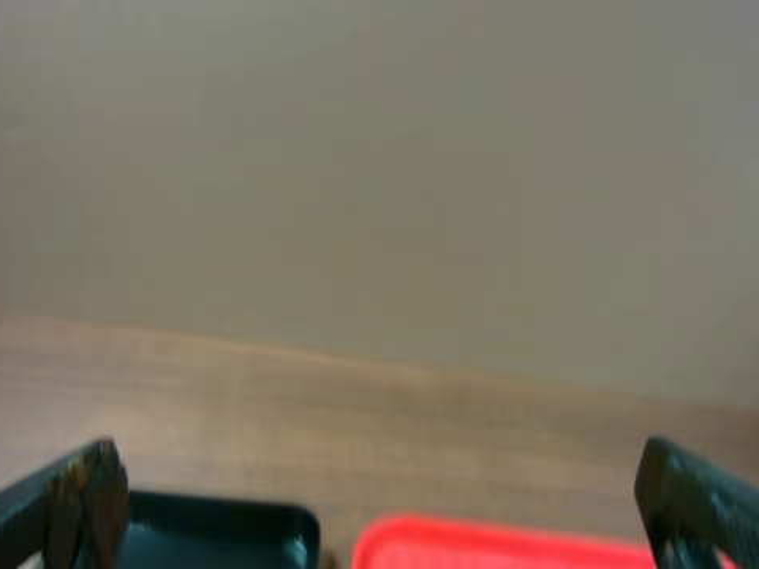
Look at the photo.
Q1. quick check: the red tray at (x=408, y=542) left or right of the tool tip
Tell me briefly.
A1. Should be right.

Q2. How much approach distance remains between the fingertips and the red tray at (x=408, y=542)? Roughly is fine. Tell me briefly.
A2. Close to 22 cm.

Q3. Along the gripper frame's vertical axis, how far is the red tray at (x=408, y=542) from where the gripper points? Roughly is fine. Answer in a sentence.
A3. The red tray at (x=408, y=542) is 32 cm down.

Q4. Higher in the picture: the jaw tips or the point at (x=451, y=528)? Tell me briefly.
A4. The jaw tips are higher in the picture.

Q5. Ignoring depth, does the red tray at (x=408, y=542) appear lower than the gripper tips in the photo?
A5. Yes.

